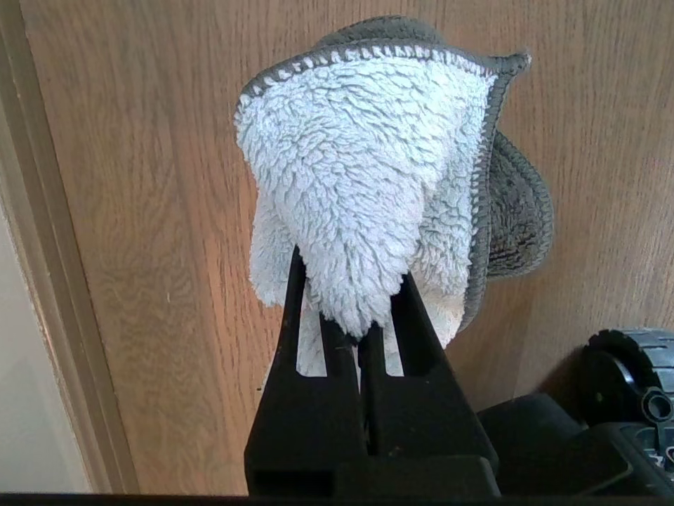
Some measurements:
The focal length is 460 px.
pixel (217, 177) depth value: 45.1 cm.
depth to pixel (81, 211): 45.2 cm.
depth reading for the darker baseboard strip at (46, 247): 41.2 cm.
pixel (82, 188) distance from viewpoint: 44.3 cm.
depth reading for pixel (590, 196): 48.2 cm.
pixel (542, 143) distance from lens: 45.8 cm.
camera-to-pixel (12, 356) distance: 39.1 cm.
